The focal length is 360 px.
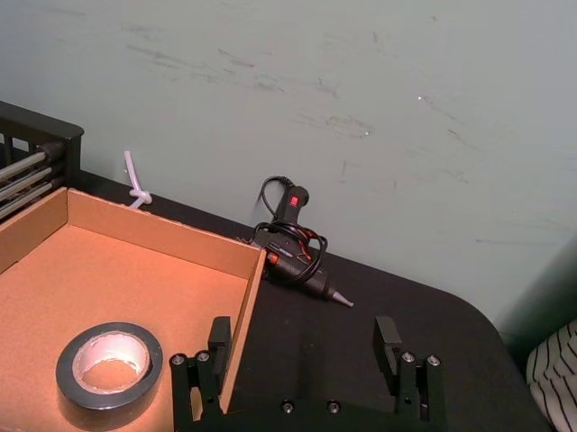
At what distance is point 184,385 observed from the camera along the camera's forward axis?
0.145 metres

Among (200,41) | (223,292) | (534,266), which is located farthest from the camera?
(534,266)

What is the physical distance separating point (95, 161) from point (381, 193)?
0.349 meters

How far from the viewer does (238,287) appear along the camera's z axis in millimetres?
342

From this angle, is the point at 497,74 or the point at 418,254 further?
the point at 418,254

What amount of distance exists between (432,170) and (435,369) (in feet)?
0.925

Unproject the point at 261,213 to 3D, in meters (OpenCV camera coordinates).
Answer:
(-0.037, -0.009, 0.438)

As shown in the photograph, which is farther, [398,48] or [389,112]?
[389,112]

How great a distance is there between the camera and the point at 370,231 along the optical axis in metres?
0.432

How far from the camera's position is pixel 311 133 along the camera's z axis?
1.260 feet

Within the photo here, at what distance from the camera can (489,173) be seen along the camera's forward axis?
1.253 feet

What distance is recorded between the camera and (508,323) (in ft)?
1.571

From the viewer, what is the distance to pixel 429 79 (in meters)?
0.345

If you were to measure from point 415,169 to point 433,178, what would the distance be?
23mm

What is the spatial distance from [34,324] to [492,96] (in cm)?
43.7

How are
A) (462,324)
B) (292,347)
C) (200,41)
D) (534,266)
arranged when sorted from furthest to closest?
(534,266) > (462,324) > (200,41) > (292,347)

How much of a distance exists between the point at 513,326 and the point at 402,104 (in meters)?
0.346

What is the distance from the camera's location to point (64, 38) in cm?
37.3

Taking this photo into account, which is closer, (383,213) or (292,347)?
(292,347)

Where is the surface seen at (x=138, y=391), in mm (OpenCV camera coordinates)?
(-90, 100, 208)

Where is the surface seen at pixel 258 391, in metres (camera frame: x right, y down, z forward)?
(-0.024, 0.124, 0.258)

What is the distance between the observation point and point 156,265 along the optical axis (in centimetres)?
33.4

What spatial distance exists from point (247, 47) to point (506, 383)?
0.417 meters
